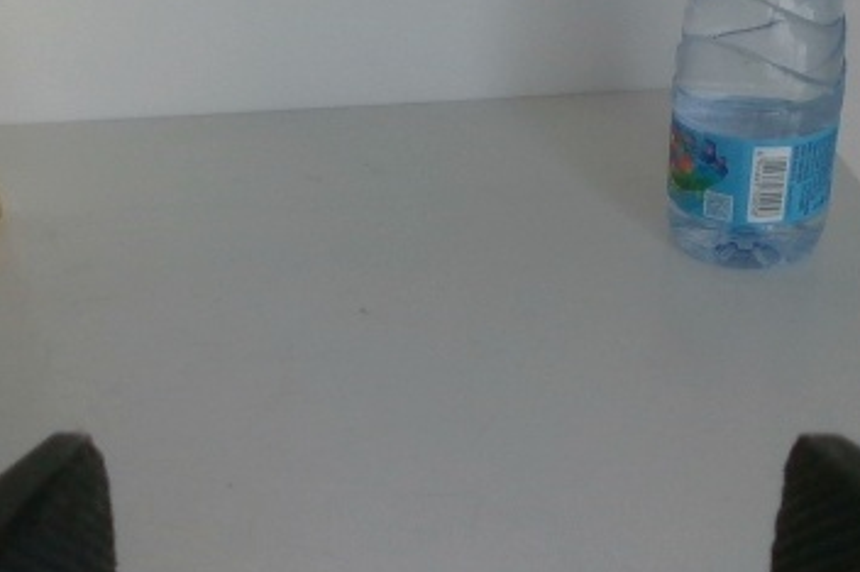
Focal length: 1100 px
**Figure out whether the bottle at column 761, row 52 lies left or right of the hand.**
right

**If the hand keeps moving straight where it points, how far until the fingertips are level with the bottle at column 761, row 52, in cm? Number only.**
31.5

